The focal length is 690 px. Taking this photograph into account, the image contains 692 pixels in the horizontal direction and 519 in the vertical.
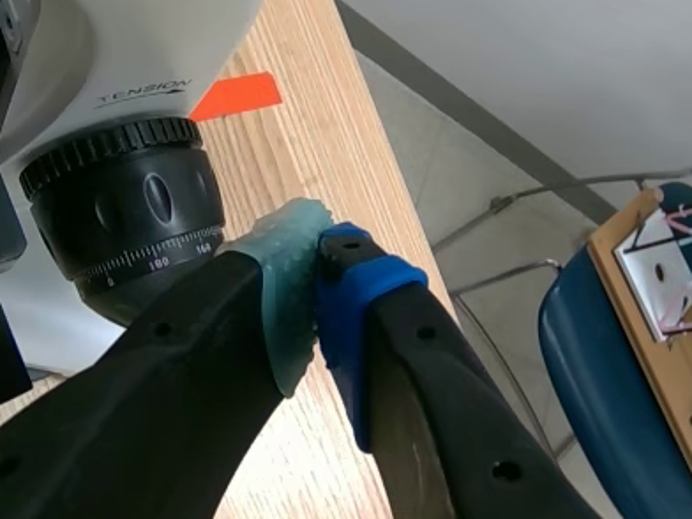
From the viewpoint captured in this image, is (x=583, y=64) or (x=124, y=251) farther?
(x=583, y=64)

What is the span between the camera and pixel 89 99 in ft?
0.57

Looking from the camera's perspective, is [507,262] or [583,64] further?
[507,262]

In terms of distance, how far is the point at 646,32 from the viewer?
110.7 centimetres

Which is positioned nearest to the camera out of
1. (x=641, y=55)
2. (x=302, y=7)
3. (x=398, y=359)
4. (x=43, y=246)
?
(x=398, y=359)

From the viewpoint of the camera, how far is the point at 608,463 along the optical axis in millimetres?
935

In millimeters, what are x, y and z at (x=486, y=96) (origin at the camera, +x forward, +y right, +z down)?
(1403, 290, -337)

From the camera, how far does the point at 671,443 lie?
3.266 ft

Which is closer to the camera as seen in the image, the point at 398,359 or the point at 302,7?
the point at 398,359

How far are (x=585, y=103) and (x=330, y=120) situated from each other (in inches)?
40.40

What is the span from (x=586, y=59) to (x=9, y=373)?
1244 millimetres

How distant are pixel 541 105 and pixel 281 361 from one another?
1.34m

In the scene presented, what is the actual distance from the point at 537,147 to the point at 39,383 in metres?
1.33

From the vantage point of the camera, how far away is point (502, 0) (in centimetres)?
117.2

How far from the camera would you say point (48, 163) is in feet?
0.65

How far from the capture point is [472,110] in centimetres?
145.5

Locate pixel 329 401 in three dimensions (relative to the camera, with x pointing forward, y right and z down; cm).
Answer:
(38.4, -0.9, 7.8)

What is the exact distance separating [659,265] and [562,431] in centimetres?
61.7

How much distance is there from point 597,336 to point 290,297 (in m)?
0.92

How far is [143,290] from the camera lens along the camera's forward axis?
0.660 feet

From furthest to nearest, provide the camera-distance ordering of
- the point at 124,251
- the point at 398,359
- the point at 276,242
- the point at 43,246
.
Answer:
the point at 43,246 → the point at 124,251 → the point at 276,242 → the point at 398,359

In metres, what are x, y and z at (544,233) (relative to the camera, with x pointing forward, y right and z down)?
(1.601, 0.466, -0.060)

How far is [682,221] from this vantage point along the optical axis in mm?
1016
